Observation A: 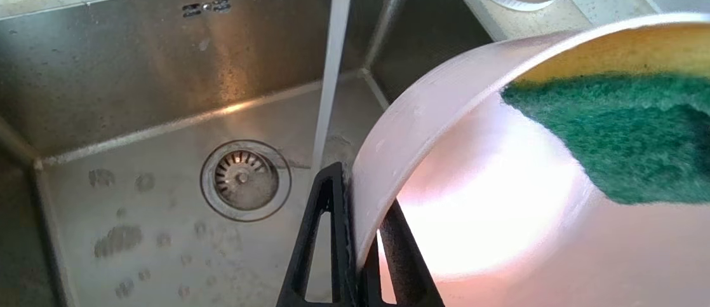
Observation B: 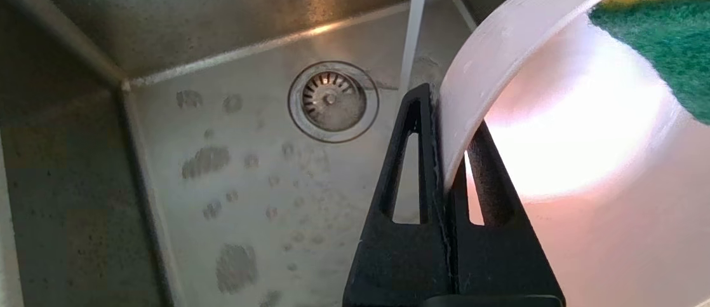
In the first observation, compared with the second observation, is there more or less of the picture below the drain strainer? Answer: less
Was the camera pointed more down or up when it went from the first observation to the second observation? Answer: down
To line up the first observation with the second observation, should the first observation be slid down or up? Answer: up
